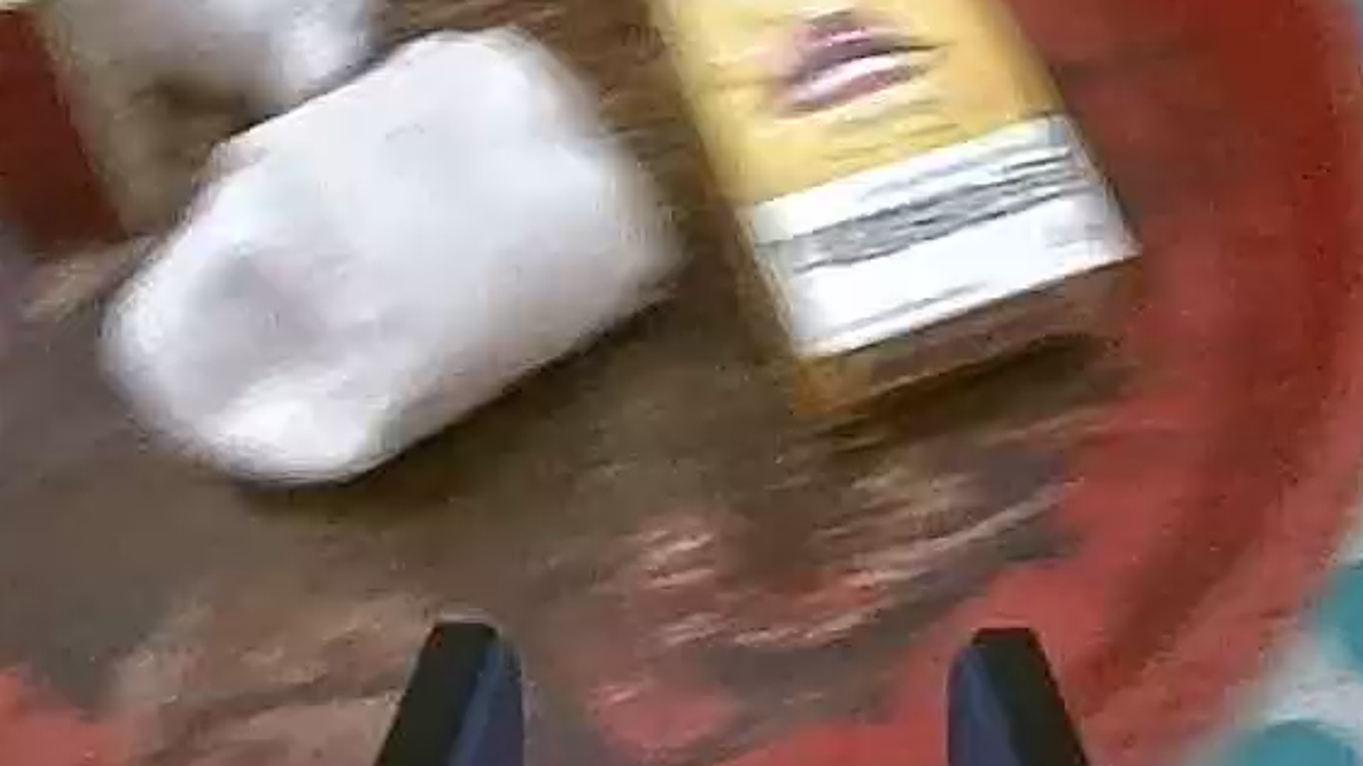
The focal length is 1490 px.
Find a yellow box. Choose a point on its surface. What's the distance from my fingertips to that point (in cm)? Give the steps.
Where the fingertips would meet: pixel (726, 652), depth ≈ 13.1 cm
Yellow box: pixel (922, 216), depth ≈ 22.8 cm
Forward = object depth − fingertip depth = 22.8 − 13.1 = 9.7 cm
Right of the fingertips ≈ 3.0 cm
Down from the fingertips ≈ -4.2 cm
Total distance = √(forward² + right² + down²) = √(9.7² + 3.0² + (-4.2)²) = 11.0 cm
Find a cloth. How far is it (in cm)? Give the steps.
Position in the image: (437, 226)
Edge pixels: (136, 404), (600, 125)
Apparent size = √((600 − 136)² + (404 − 125)²) = 541 px
Real size ≈ 8.8 cm
Distance = focal length × real size ÷ apparent size = 1490 × 8.8 ÷ 541 = 24.2 cm
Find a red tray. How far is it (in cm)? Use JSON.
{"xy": [20, 665], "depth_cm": 21.8}
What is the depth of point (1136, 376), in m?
0.245
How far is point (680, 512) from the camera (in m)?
0.234
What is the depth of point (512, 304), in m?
0.229
